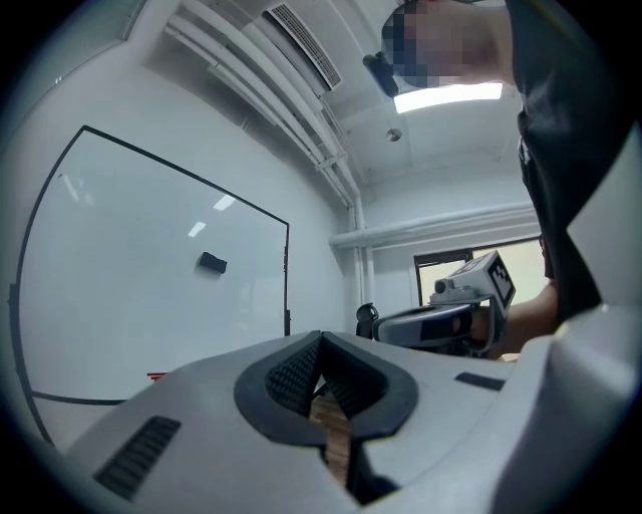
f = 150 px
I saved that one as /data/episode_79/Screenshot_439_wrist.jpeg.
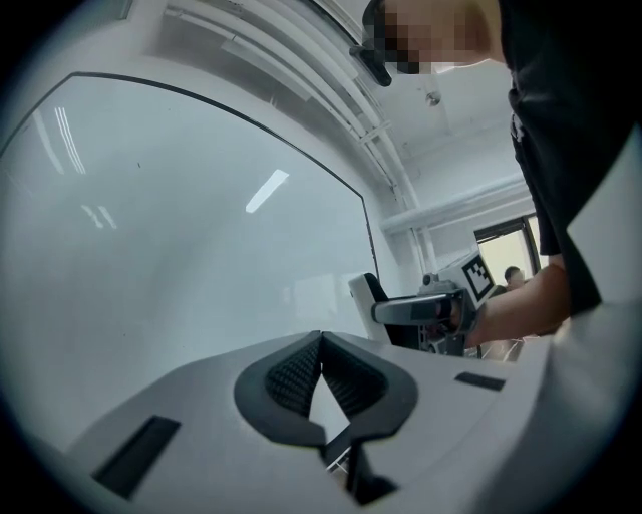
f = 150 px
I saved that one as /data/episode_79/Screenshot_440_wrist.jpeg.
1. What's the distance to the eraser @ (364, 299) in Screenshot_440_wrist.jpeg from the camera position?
Somewhere near 17 centimetres.
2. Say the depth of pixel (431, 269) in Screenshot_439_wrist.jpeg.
Roughly 206 centimetres.
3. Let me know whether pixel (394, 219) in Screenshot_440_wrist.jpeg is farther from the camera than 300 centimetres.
no
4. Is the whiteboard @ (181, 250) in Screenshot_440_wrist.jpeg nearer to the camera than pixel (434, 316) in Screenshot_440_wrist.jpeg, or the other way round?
It looks like pixel (434, 316) in Screenshot_440_wrist.jpeg is nearer.
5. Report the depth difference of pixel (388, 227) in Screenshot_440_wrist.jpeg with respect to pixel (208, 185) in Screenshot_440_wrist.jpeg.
Pixel (388, 227) in Screenshot_440_wrist.jpeg sits 168 centimetres further back.
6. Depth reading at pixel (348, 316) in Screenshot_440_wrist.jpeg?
Its depth is about 43 centimetres.
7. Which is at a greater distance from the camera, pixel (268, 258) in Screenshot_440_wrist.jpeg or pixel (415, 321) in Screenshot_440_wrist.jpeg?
The more distant is pixel (268, 258) in Screenshot_440_wrist.jpeg.
